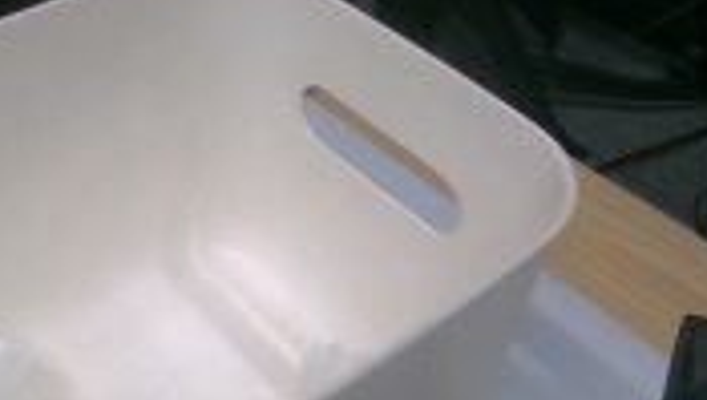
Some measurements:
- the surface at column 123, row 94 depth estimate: 35 cm
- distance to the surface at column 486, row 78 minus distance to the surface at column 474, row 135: 129 cm
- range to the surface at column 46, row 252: 36 cm
